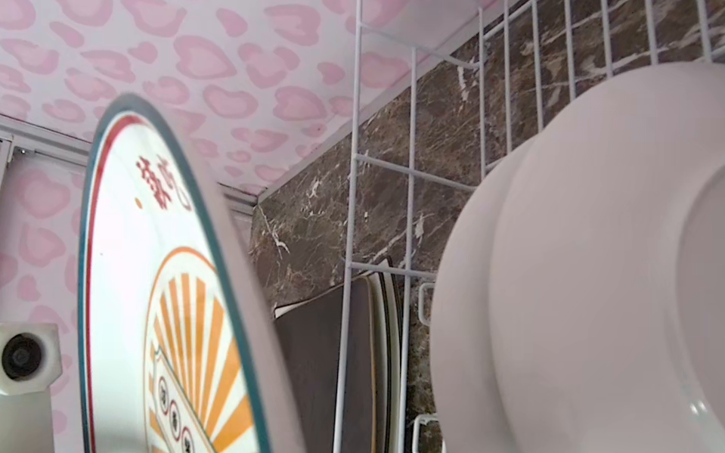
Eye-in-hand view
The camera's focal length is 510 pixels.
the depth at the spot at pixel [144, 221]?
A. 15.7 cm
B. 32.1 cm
A
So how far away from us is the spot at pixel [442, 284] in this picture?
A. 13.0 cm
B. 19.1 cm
B
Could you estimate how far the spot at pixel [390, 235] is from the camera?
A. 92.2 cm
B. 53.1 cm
B
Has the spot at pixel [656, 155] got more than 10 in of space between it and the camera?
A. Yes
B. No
B
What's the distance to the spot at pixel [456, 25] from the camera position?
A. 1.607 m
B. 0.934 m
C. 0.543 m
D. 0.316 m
C
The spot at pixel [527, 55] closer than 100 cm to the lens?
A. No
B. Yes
B
